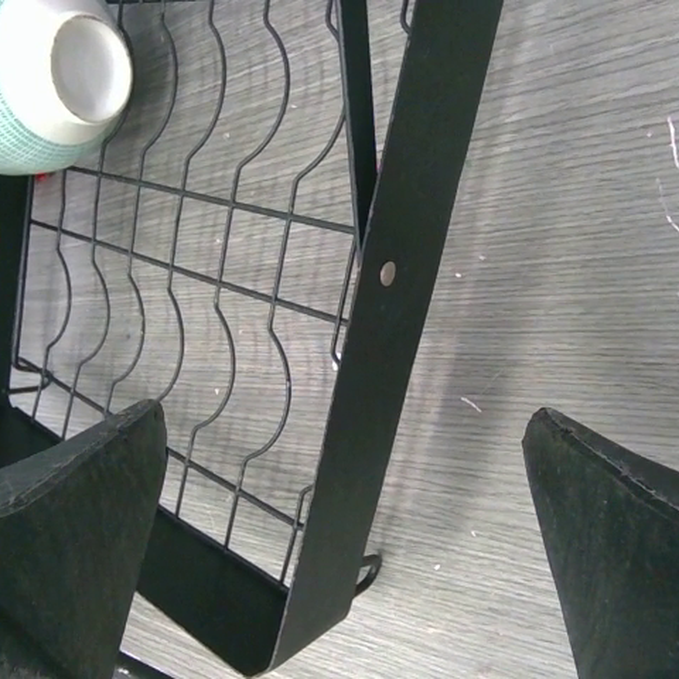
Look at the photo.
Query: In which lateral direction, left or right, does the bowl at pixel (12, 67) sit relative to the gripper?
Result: Left.
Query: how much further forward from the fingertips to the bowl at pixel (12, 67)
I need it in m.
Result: 0.176 m.
